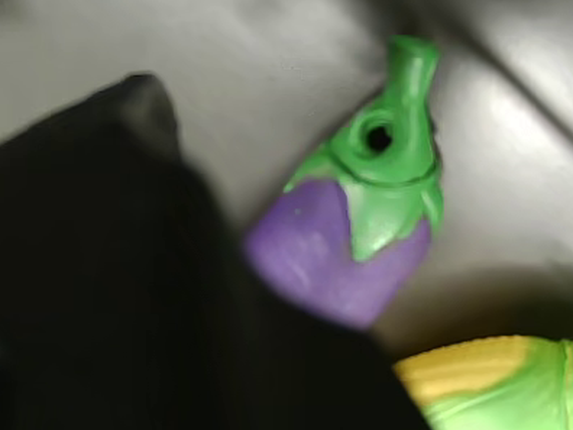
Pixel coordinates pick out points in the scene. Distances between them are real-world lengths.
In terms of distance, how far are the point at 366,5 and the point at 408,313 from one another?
91mm

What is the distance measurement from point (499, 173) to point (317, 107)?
49mm

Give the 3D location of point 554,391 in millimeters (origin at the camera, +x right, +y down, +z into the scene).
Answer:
(67, 44, 136)

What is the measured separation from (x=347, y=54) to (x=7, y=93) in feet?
0.344

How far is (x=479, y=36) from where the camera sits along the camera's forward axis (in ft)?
0.443

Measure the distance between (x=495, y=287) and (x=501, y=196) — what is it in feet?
0.097

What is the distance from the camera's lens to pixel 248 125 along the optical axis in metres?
0.162

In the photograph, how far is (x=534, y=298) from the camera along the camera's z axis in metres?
0.168

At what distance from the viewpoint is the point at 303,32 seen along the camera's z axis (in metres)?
0.145

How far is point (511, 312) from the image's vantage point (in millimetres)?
172

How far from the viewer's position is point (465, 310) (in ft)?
0.577

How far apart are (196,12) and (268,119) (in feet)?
0.109

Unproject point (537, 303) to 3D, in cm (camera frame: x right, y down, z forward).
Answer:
(7.3, 2.6, 16.8)

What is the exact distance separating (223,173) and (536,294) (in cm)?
9.6

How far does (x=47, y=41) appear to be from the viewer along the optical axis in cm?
16.3

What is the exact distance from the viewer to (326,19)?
0.467 ft

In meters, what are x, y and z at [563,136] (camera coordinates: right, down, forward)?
(0.069, -0.019, 0.141)

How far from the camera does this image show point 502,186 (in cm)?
15.3
